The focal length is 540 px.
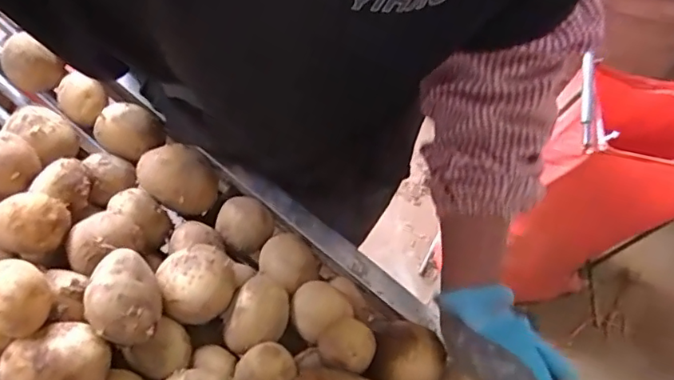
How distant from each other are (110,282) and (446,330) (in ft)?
0.90

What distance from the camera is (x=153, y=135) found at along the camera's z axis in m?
0.58

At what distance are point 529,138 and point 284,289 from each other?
254 mm

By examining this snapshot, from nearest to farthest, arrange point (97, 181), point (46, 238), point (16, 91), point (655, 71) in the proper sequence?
1. point (46, 238)
2. point (97, 181)
3. point (16, 91)
4. point (655, 71)

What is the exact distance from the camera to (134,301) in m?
0.43

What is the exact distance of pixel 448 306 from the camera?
0.42m

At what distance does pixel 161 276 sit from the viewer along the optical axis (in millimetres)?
484

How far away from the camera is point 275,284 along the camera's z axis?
1.640ft

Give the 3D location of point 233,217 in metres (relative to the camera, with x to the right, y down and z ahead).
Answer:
(-0.106, 0.028, 0.547)

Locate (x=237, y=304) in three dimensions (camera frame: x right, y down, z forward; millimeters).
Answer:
(-90, 103, 483)

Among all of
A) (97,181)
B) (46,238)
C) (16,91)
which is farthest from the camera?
(16,91)

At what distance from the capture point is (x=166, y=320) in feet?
1.52

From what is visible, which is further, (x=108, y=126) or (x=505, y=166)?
(x=108, y=126)

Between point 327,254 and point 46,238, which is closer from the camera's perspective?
point 46,238

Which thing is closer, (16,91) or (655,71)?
(16,91)

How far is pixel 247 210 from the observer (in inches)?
21.66

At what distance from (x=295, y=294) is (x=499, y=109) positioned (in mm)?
246

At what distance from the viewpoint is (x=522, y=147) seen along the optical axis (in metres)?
0.42

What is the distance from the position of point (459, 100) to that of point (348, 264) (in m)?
0.21

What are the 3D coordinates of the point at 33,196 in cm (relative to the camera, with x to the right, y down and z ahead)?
(-27.5, 0.6, 47.5)

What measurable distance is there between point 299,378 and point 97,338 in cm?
16.5

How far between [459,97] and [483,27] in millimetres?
97

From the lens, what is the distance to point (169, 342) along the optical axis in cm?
46.2
